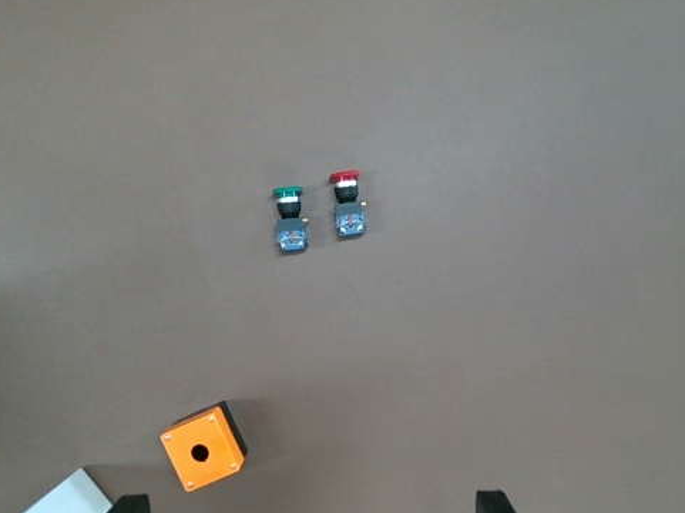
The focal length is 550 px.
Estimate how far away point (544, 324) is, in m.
0.716
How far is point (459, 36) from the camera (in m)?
0.683
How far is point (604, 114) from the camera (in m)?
0.692
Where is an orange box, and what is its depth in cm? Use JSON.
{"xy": [202, 445], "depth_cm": 67.0}
